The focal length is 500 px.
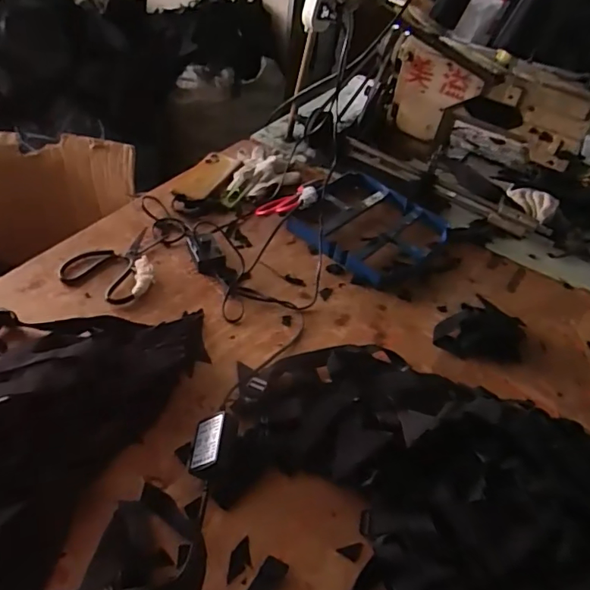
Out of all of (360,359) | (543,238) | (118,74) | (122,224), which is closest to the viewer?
(360,359)

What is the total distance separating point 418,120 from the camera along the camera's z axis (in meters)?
1.097

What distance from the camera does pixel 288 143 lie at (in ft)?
3.538

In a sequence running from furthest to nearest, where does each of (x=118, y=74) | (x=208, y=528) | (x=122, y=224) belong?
1. (x=118, y=74)
2. (x=122, y=224)
3. (x=208, y=528)

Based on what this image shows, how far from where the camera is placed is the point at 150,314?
2.415 feet

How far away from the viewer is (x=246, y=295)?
77.8cm

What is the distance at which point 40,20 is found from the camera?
1366 mm

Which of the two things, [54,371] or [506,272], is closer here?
[54,371]

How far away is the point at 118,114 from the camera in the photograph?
5.027ft

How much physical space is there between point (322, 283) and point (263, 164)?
0.313m

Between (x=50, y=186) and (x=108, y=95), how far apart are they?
0.415m

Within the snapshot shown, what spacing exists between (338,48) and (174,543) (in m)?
0.876

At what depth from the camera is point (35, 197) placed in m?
1.270

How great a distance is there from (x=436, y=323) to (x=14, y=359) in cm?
57.6

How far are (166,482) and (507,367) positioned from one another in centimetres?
49.6

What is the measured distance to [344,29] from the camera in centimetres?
92.1

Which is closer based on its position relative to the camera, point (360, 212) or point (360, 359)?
point (360, 359)

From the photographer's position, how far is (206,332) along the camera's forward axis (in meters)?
0.727

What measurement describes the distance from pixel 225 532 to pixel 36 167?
3.442 ft

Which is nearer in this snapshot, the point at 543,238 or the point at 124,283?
the point at 124,283

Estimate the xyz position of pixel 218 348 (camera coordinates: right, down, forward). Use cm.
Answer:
(-10.7, 7.5, 70.5)

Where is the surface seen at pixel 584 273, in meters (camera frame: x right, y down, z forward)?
(0.523, -0.039, 0.905)

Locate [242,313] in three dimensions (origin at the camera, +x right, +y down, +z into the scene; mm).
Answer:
(-80, 28, 756)
